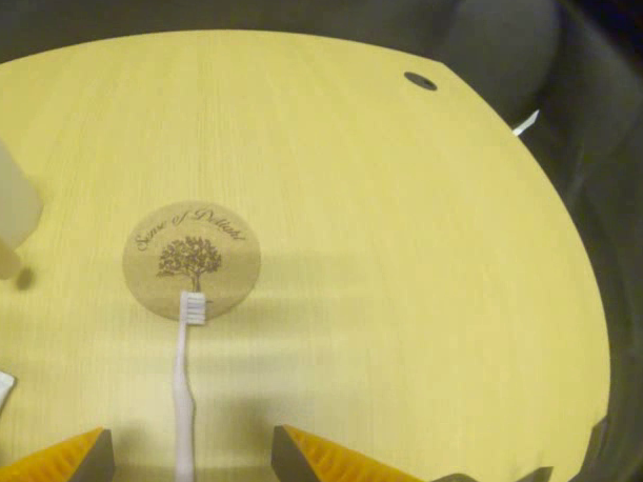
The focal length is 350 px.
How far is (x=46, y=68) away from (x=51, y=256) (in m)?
0.41

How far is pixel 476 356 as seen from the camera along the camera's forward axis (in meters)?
0.24

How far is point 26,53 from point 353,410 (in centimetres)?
78.0

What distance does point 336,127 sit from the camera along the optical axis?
34.7 cm

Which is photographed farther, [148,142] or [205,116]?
[205,116]

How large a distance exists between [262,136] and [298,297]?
0.18 metres

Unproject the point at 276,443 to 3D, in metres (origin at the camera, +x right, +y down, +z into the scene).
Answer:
(-0.014, 0.113, 0.141)

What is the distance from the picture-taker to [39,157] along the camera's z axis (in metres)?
0.24

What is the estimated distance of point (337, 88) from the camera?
1.321 ft

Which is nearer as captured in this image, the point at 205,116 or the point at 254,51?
the point at 205,116

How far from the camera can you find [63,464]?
0.07 meters

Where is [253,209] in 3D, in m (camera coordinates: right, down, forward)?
(-0.052, -0.027, 0.258)

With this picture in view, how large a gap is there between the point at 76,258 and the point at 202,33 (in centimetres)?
50.0

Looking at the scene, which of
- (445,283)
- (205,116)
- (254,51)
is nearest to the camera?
(445,283)

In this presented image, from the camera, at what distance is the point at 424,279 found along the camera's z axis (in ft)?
0.87

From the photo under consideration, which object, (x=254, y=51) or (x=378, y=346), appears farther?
(x=254, y=51)

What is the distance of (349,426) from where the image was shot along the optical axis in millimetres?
187

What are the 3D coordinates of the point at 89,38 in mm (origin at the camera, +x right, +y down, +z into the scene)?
(-350, -442, 400)

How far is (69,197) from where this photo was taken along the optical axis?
0.728ft

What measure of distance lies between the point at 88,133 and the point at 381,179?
293mm

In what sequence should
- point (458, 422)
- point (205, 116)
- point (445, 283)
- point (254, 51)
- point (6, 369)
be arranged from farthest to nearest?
point (254, 51), point (205, 116), point (445, 283), point (458, 422), point (6, 369)

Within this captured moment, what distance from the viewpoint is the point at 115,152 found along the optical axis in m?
0.26

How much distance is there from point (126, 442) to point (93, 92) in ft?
1.39
